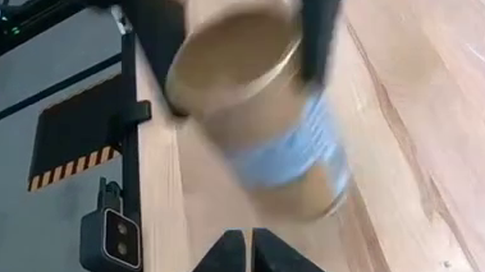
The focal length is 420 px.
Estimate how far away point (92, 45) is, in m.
2.222
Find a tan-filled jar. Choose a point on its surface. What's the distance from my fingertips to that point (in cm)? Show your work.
Where the fingertips would meet: at (246, 244), depth ≈ 10.9 cm
Tan-filled jar: at (236, 86), depth ≈ 16.8 cm
Forward = object depth - fingertip depth = 16.8 - 10.9 = 5.9 cm
Right of the fingertips ≈ 0.2 cm
Down from the fingertips ≈ -5.4 cm
Straight-line distance = √(forward² + right² + down²) = √(5.9² + 0.2² + (-5.4)²) = 8.0 cm
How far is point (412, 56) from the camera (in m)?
0.334
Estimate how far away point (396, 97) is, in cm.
32.3
